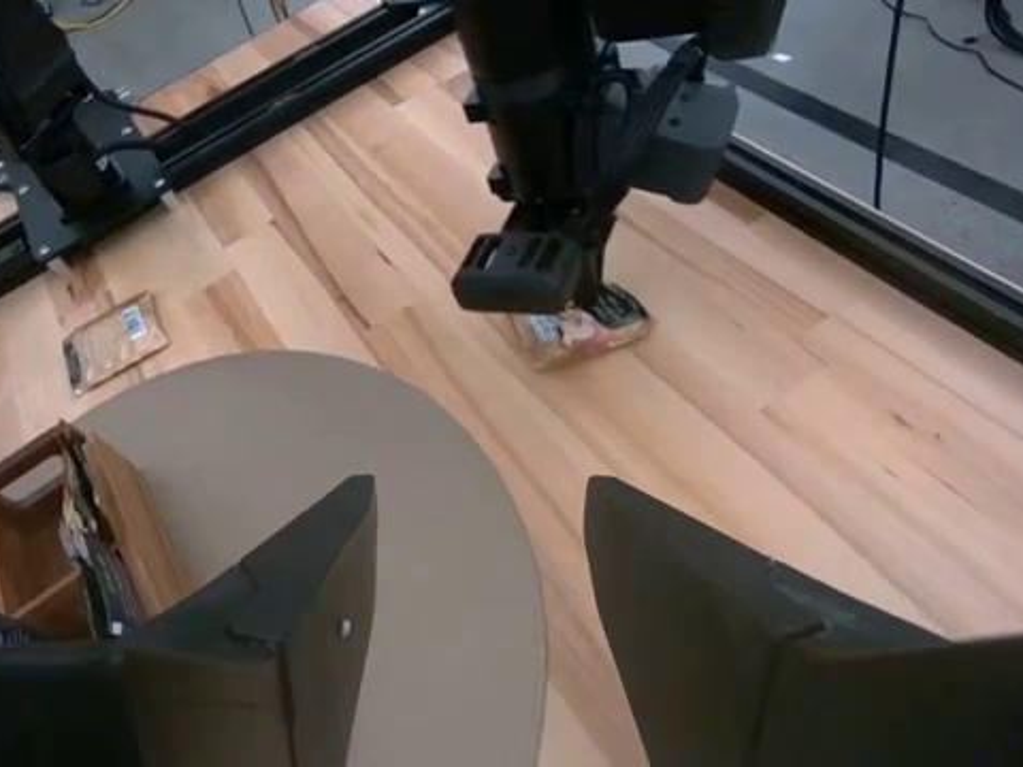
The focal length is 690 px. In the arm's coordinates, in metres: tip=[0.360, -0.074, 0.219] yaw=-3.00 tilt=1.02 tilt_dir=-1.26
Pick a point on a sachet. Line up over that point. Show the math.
Sachet: at (610, 333)
Going straight down, the gripper lands at: (591, 750)
Gap right in the picture ≈ 0.040 m
Gap up in the picture ≈ 0.211 m
Picture right, in the arm's axes = (cos(yaw), sin(yaw)) = (cos(-3.00), sin(-3.00)) = (-0.990, -0.141)
Picture up, in the arm's axes = (-sin(yaw), cos(yaw)) = (0.141, -0.990)
Move = gap right * picture right + gap up * picture up = 0.040 * (-0.990, -0.141) + 0.211 * (0.141, -0.990) = (-0.010, -0.215) m
Target = tip + move = (0.360, -0.074) + (-0.010, -0.215) = (0.350, -0.289) m
Distance to move = sqrt((-0.010)^2 + (-0.215)^2) = 0.215 m
Already lined up (within 0.02 m)? 0.215 >= 0.02, so no
